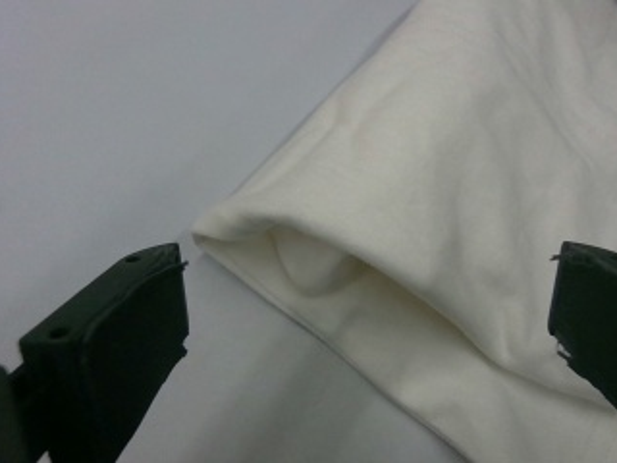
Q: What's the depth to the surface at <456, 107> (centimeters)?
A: The distance between the lens and the surface at <456, 107> is 14.6 centimeters.
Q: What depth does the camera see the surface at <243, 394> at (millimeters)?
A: The distance between the lens and the surface at <243, 394> is 136 millimeters.
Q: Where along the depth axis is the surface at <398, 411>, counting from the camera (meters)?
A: The surface at <398, 411> lies at roughly 0.135 meters from the camera.
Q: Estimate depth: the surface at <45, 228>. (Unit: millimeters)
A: The camera sees the surface at <45, 228> at a depth of 164 millimeters.
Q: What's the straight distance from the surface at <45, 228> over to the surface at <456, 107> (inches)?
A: The distance from the surface at <45, 228> to the surface at <456, 107> is 6.3 inches.
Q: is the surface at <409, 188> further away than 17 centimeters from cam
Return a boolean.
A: False
